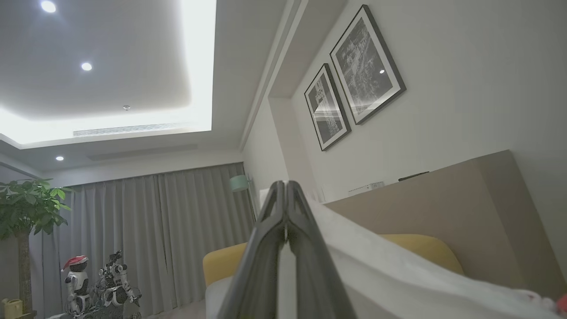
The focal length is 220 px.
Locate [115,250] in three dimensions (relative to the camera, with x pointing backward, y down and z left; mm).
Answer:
(-3138, 1218, 2513)

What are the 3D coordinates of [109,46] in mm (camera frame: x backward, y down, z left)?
(-1776, -1046, 1496)

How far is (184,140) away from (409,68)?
3269 mm

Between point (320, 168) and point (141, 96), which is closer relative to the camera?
point (320, 168)

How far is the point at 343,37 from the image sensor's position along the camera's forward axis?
157.7 centimetres

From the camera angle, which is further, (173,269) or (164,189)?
(164,189)

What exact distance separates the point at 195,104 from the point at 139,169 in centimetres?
177.2

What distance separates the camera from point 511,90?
789 millimetres

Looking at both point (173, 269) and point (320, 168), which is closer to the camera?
point (320, 168)

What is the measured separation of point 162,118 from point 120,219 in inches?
69.48

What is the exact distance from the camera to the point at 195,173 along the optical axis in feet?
12.855

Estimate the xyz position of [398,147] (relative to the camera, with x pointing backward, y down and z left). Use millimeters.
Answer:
(-1308, -128, -694)

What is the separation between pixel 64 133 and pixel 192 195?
1.899 m

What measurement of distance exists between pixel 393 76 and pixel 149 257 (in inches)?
151.44

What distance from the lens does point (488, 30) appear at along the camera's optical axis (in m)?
0.826

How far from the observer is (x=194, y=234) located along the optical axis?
11.649ft

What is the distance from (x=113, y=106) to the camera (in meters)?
2.465

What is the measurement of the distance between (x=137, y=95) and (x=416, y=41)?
268.4 centimetres

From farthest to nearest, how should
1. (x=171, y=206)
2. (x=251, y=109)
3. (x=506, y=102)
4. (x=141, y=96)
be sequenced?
(x=171, y=206)
(x=251, y=109)
(x=141, y=96)
(x=506, y=102)

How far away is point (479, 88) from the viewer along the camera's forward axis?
2.906ft

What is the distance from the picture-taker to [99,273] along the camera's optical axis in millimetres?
2749

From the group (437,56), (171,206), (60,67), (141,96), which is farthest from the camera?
(171,206)

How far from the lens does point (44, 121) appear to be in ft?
7.831
